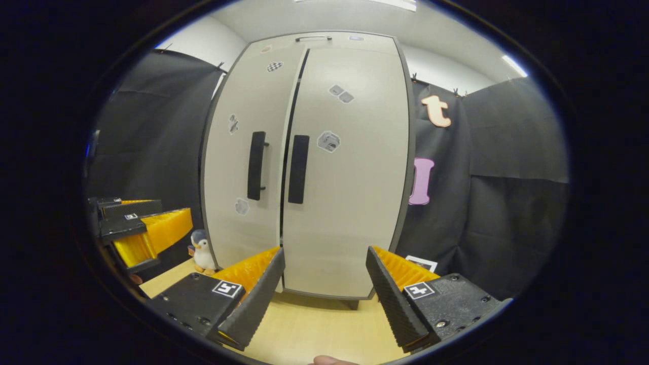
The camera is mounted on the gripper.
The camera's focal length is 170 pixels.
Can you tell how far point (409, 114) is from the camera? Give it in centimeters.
29.4 centimeters
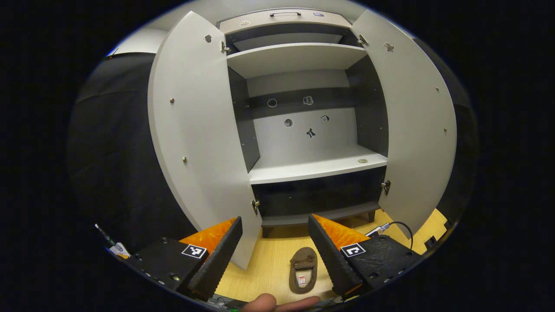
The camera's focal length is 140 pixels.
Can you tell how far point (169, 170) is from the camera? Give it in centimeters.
13.5 centimeters
